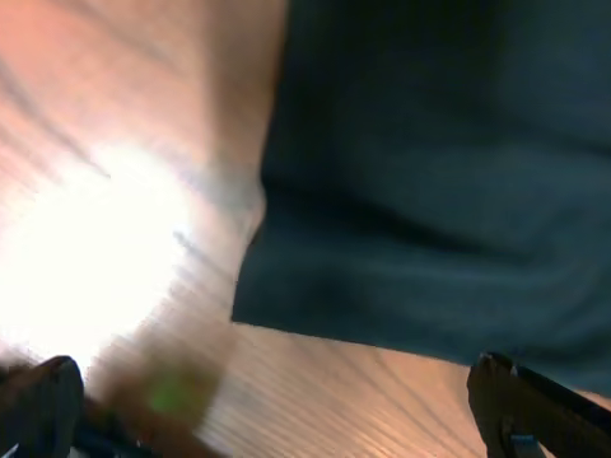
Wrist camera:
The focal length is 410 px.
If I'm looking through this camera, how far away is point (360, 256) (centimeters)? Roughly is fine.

26 centimeters

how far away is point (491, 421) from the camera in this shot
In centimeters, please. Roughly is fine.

9 centimeters

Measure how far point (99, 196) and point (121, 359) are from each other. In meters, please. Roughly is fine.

0.10 meters

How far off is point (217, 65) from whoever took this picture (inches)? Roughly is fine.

8 inches

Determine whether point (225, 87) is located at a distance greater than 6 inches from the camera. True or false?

true

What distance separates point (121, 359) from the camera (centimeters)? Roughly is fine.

25 centimeters

